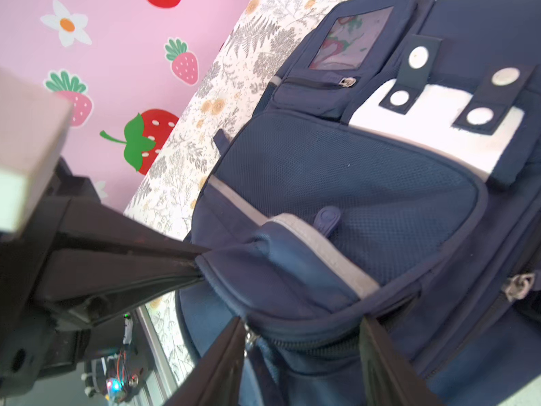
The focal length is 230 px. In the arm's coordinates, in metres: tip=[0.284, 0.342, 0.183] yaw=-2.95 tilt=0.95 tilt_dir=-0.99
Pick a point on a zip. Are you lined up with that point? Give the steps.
Zip: pixel (347, 81)
Where the gripper would land if it went straight down: (299, 330)
Gap right in the image ≈ 0.013 m
Gap up in the image ≈ 0.198 m
Image right, in the arm's axes = (cos(yaw), sin(yaw)) = (cos(-2.95), sin(-2.95)) = (-0.982, -0.190)
Image up, in the arm's axes = (-sin(yaw), cos(yaw)) = (0.190, -0.982)
Move = gap right * image right + gap up * image up = 0.013 * (-0.982, -0.190) + 0.198 * (0.190, -0.982) = (0.025, -0.197) m
Goal = tip + move = (0.284, 0.342) + (0.025, -0.197) = (0.309, 0.145) m
Distance to move = sqrt(0.025^2 + (-0.197)^2) = 0.199 m
Lined up (within 0.02 m)? 0.199 >= 0.02, so no
